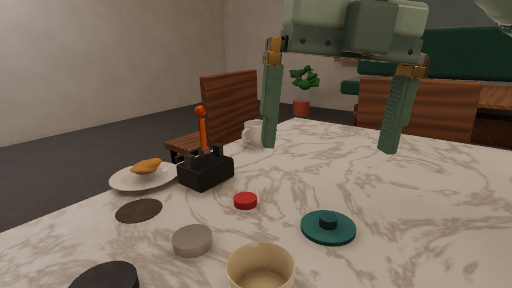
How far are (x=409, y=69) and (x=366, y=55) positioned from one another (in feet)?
0.224

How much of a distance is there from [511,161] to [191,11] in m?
5.348

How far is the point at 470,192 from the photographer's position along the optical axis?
70.2 cm

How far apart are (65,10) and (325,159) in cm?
429.1

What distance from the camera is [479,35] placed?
2987 mm

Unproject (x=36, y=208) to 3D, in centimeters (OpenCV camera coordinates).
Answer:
(-161.8, 47.6, 212.1)

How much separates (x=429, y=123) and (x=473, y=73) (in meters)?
2.636

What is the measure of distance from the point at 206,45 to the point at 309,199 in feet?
17.845

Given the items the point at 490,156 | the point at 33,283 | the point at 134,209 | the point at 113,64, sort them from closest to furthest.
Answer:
1. the point at 33,283
2. the point at 134,209
3. the point at 490,156
4. the point at 113,64

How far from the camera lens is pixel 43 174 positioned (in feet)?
8.841

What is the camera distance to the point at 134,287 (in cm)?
43.8

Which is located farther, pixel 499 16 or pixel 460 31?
pixel 460 31

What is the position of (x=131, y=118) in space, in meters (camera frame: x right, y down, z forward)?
(-2.025, -0.415, 4.680)

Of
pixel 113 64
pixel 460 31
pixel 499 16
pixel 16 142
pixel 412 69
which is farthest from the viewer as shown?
pixel 113 64

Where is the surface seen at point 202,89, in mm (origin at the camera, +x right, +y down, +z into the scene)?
(-289, -294, 1552)

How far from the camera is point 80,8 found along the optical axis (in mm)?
3866

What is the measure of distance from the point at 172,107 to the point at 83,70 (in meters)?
1.569

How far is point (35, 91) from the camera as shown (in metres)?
3.657

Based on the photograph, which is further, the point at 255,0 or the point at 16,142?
the point at 255,0

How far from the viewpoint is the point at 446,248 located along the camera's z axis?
520 mm

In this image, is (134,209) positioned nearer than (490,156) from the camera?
Yes

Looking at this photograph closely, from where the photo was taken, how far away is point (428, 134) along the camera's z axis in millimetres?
1174

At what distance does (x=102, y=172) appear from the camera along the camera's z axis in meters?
2.694
